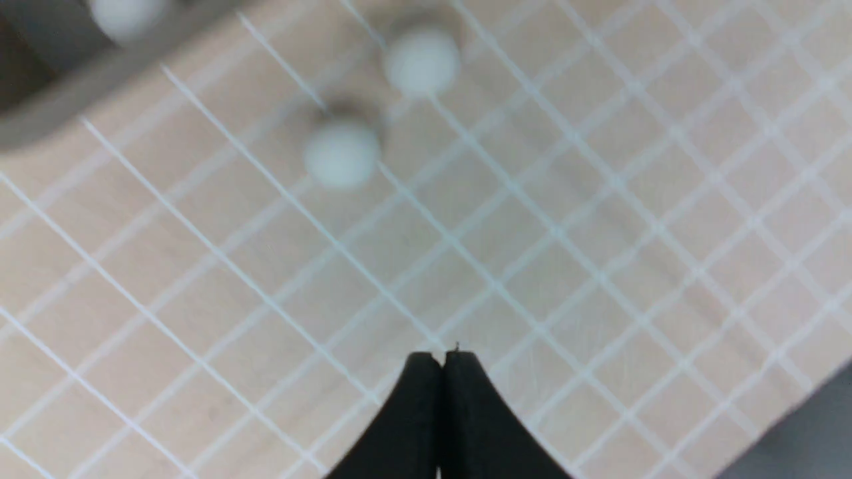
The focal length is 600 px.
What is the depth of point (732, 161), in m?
0.37
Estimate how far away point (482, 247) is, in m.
0.34
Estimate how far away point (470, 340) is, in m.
0.34
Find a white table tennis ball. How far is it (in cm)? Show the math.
Position in the image: (344, 145)
Endpoints: (304, 153), (381, 153)
Span in the image = 381 - 304 = 77 px
Physical span ≈ 4.2 cm
Distance = focal length · physical span / span in the image = 600 · 4.2 / 77 = 32.7 cm
